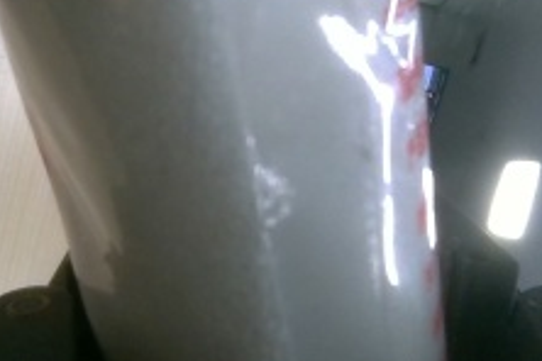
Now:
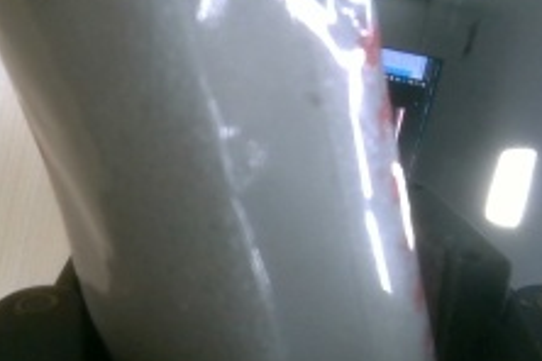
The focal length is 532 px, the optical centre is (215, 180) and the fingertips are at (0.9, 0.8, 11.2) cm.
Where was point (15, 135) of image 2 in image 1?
[28, 150]
